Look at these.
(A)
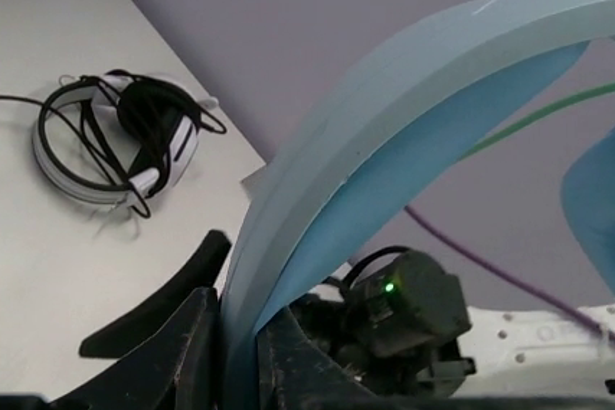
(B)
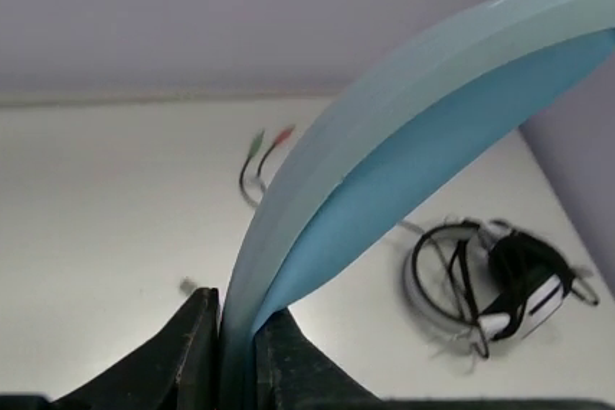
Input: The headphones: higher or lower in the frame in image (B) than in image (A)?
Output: Lower
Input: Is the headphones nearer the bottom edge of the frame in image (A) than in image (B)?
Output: No
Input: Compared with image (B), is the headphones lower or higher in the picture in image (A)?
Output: Higher
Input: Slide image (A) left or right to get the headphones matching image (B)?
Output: Right
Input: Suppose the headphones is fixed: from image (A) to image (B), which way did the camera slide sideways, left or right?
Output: Left
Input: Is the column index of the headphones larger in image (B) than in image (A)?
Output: Yes
